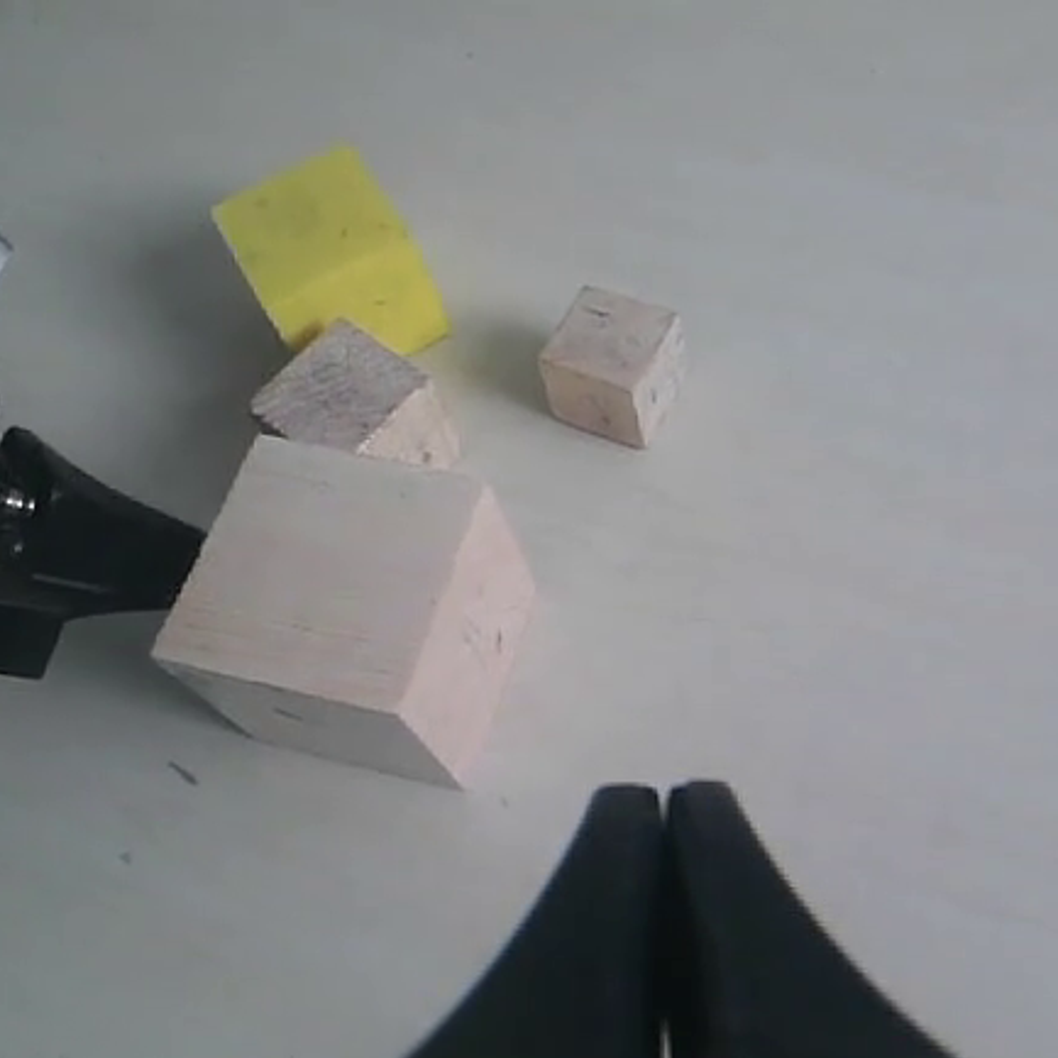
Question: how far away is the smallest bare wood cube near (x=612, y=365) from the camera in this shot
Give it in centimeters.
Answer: 43.6 centimeters

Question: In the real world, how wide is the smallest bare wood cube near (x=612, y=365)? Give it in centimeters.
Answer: 5.3 centimeters

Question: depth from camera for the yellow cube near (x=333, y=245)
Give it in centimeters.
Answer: 45.3 centimeters

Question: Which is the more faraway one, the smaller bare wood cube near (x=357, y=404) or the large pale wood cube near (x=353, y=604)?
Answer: the smaller bare wood cube

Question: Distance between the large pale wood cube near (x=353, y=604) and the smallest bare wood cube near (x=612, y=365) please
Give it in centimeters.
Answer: 13.7 centimeters

